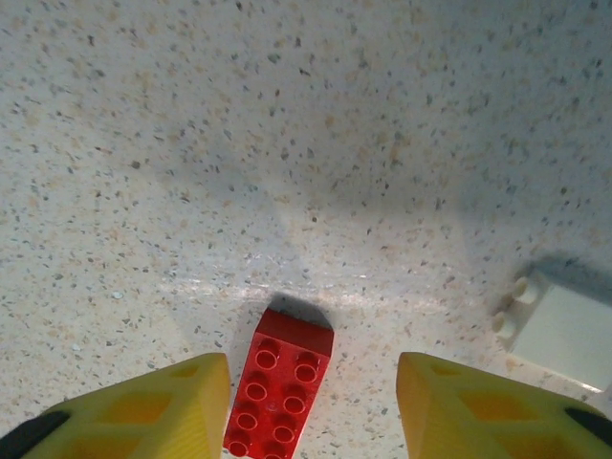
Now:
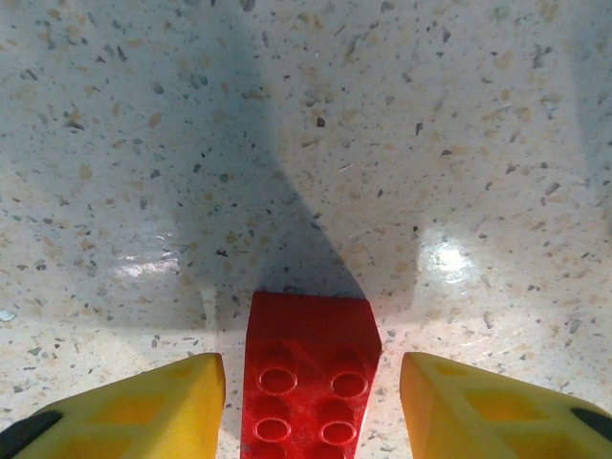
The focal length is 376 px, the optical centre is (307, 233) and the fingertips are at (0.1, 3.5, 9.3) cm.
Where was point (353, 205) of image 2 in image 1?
[327, 267]
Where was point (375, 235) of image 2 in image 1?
[339, 288]
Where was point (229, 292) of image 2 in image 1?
[248, 307]
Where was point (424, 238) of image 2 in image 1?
[369, 296]
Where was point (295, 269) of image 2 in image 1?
[289, 300]
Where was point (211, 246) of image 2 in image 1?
[243, 276]
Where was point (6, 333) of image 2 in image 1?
[114, 306]
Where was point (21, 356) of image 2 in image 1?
[118, 322]
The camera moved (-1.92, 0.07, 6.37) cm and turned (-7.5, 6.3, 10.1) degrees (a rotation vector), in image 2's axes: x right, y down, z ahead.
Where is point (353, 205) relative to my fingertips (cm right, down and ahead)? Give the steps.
In image 1: (327, 267)
Lens distortion: small
Without the rotation = (327, 267) rotated by (7.5, -6.3, -10.1) degrees = (287, 218)
Disparity in x = 287 − 353 = -66 px
Pixels from centre = 287 − 307 = -20 px
Depth = (focal length × move right − pixels from centre × move ahead) / disparity = (376 × (-1.92) − (-20) × 6.37) / (-66) = (-721.92 − (-127.4)) / (-66) = -594.52 / (-66) = 9.0 cm
Right of the camera = (x − centre x) × depth / focal length = (353 − 307) × 9.0 / 376 = 1.1 cm
Down from the camera = (y − centre y) × depth / focal length = (205 − 233) × 9.0 / 376 = -0.7 cm
Offset = (right, down, depth) − fingertips = (1.1, -0.7, 9.0) − (0.1, 3.5, 9.3) = (1.0, -4.2, -0.3) cm
Between the fingers? no
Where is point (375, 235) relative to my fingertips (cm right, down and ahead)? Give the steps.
In image 1: (339, 288)
Lens distortion: small
Without the rotation = (339, 288) rotated by (7.5, -6.3, -10.1) degrees = (302, 236)
Disparity in x = 302 − 375 = -73 px
Pixels from centre = 302 − 307 = -5 px
Depth = (focal length × move right − pixels from centre × move ahead) / disparity = (376 × (-1.92) − (-5) × 6.37) / (-73) = (-721.92 − (-31.85)) / (-73) = -690.07 / (-73) = 9.5 cm
Right of the camera = (x − centre x) × depth / focal length = (375 − 307) × 9.5 / 376 = 1.7 cm
Down from the camera = (y − centre y) × depth / focal length = (235 − 233) × 9.5 / 376 = 0.1 cm
Offset = (right, down, depth) − fingertips = (1.7, 0.1, 9.5) − (0.1, 3.5, 9.3) = (1.6, -3.4, 0.2) cm
Between the fingers? no
